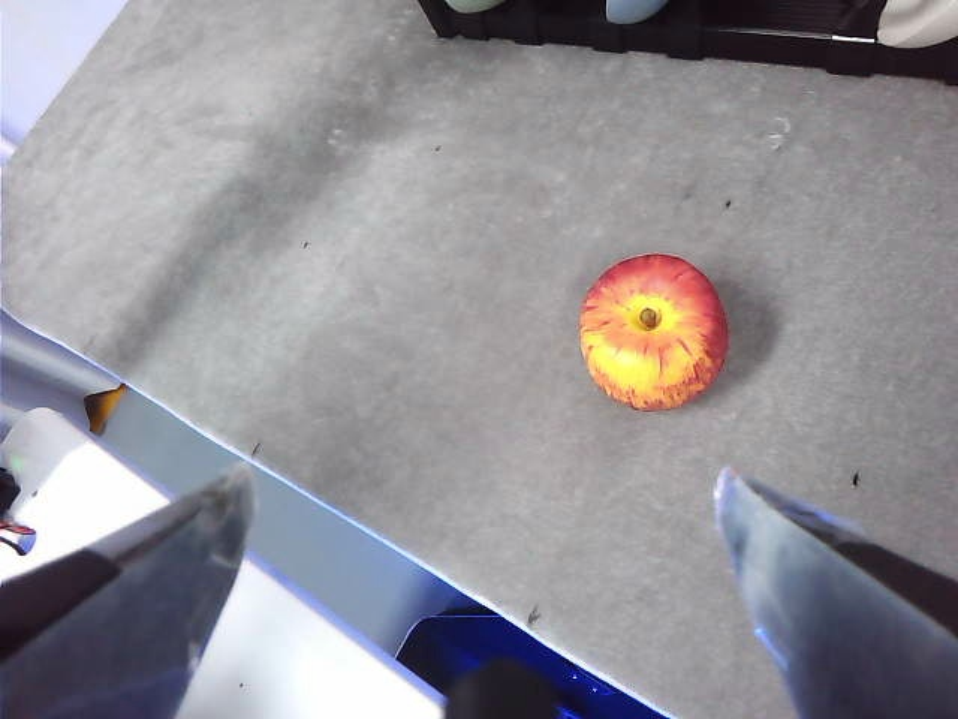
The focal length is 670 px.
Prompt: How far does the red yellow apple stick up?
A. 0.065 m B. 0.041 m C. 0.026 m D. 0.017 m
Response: A

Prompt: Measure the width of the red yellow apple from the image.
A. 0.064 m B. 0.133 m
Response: A

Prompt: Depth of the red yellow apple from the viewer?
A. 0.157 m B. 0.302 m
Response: B

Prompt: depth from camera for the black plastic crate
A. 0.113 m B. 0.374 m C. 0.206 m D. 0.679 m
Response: B

